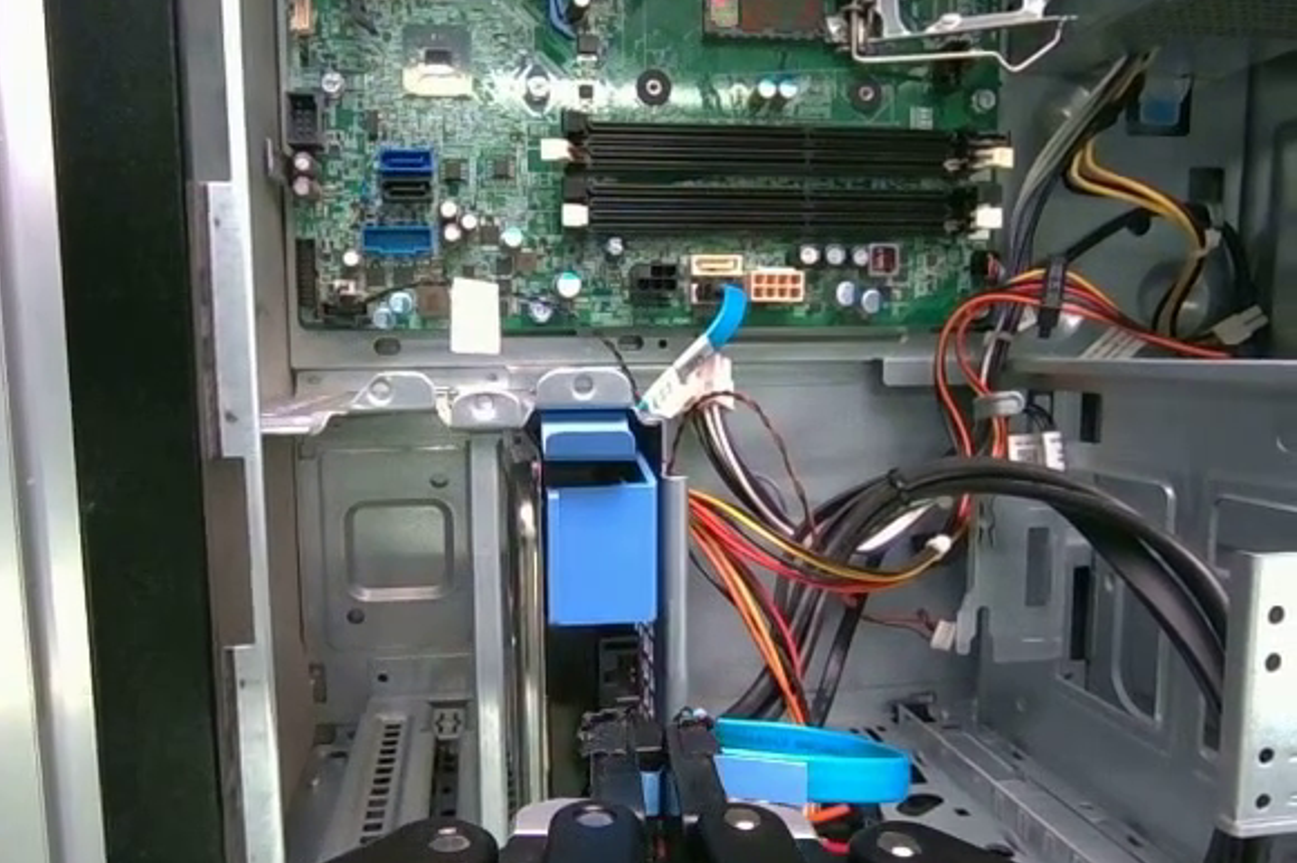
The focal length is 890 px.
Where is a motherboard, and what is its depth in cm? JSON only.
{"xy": [589, 101], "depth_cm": 29.5}
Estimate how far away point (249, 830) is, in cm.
15.2
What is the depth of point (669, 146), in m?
0.29
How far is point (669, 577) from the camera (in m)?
0.18
